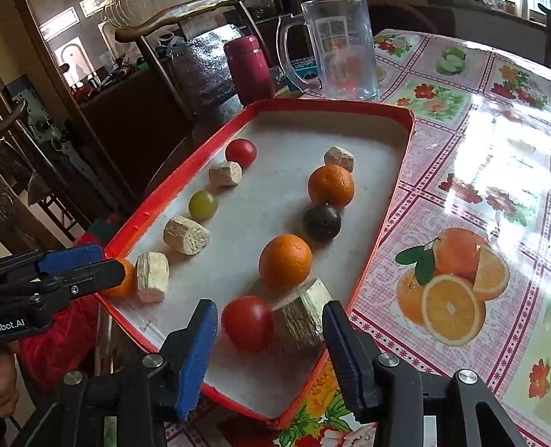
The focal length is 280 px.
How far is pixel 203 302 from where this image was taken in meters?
0.115

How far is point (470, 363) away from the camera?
11.8cm

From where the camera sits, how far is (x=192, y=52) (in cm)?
60.2

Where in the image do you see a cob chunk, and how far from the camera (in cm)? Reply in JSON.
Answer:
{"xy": [303, 318], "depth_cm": 13.7}

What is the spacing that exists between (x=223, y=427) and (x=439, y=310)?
149mm

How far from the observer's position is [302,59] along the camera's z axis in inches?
17.76

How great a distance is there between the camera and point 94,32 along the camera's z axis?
3069 mm

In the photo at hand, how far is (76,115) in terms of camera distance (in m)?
0.844

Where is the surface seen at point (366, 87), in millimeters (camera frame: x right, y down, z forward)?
(116, -173, 313)

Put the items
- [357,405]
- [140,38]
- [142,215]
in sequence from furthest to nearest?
[140,38] → [142,215] → [357,405]

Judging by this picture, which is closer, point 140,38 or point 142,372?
point 142,372

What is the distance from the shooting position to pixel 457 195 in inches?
8.00

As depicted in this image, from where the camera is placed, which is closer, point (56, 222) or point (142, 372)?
point (142, 372)

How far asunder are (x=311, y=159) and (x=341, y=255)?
123 millimetres

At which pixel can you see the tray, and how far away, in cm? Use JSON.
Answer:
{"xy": [368, 202], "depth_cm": 22.0}

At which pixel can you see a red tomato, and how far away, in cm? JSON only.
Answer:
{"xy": [248, 323], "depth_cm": 14.6}

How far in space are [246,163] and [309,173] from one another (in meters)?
0.069

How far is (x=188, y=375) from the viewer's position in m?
0.073

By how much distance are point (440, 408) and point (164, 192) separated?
0.901 ft

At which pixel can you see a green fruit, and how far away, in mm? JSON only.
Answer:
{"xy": [202, 204], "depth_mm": 242}

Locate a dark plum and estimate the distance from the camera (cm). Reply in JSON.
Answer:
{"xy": [321, 220], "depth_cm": 19.3}

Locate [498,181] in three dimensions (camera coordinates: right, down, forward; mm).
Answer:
(210, -42, 200)
